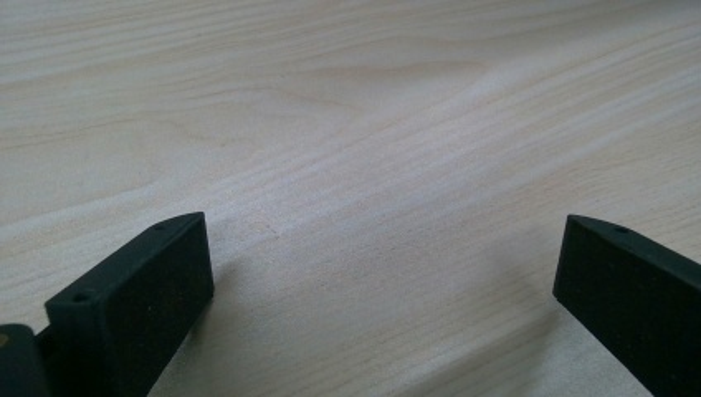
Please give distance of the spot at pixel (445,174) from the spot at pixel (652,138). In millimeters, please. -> ~117 millimeters
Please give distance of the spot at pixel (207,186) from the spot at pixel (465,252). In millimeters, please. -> ~114 millimeters
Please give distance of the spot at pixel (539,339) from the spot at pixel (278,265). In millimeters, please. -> ~103 millimeters
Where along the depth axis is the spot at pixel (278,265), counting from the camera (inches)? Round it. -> ~6 inches
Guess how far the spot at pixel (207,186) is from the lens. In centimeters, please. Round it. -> ~16 centimeters
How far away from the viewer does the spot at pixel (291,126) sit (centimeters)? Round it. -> ~18 centimeters
